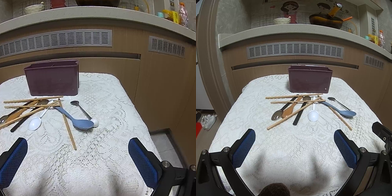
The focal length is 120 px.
Q: Which is the more distant of the white plastic spoon located at x=35, y=123 and the dark maroon utensil box located at x=53, y=79?
A: the dark maroon utensil box
Q: How far into the scene is pixel x=116, y=58, counting from the camera? Report lengths in meters.
A: 0.552 m
Q: Depth reading at pixel x=41, y=187? Report lengths in meters.
A: 0.141 m
Q: Could you check which is nearer to the camera, pixel x=62, y=131 or the small dark metal spoon located at x=80, y=108?
A: pixel x=62, y=131
Q: How far is it from the white plastic spoon located at x=35, y=123 over to the dark maroon utensil box located at x=53, y=79? Report lengths in meters.
A: 0.163 m
